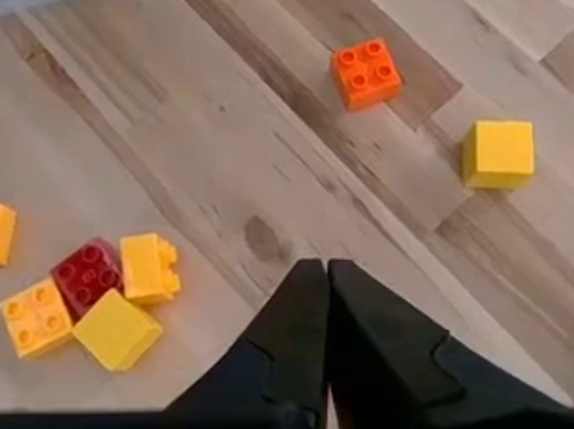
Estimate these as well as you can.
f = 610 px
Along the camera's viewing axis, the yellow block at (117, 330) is 12.1 inches out.
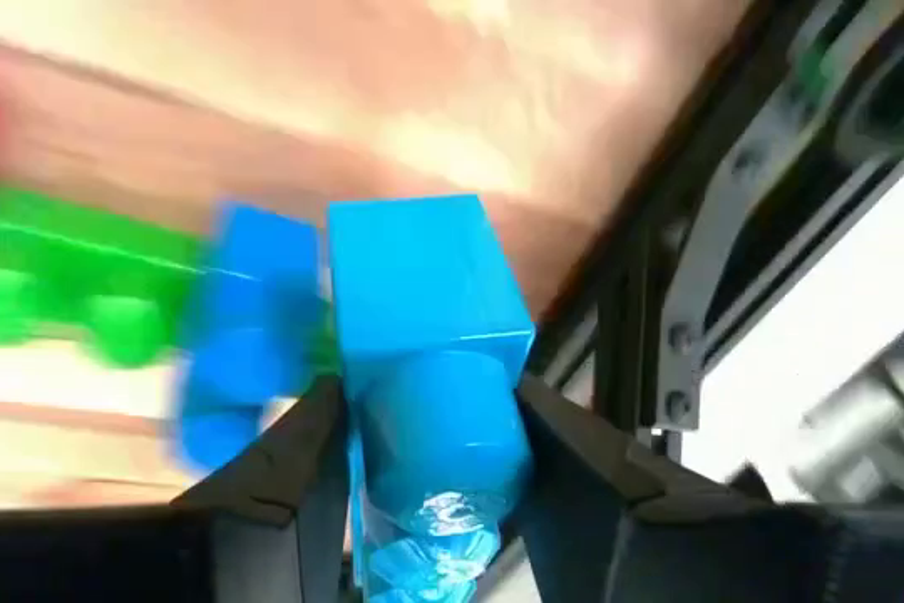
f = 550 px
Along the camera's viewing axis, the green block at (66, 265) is 5.9 inches out.
